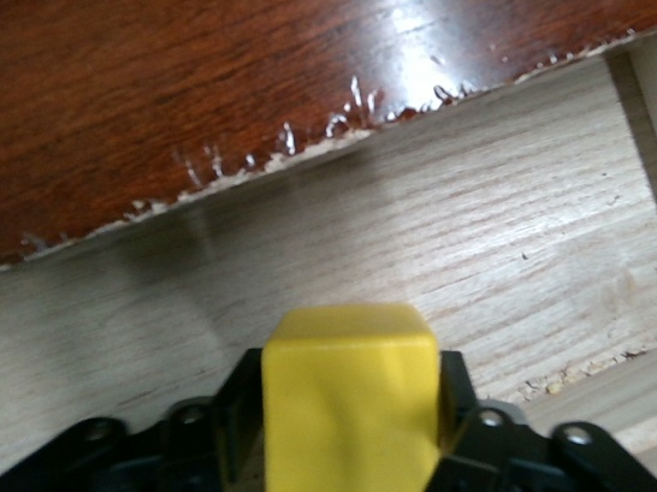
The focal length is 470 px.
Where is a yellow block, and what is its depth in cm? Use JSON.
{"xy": [349, 371], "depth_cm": 12.5}
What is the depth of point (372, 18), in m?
0.095
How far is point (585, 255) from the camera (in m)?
0.187
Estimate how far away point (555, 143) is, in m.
0.186
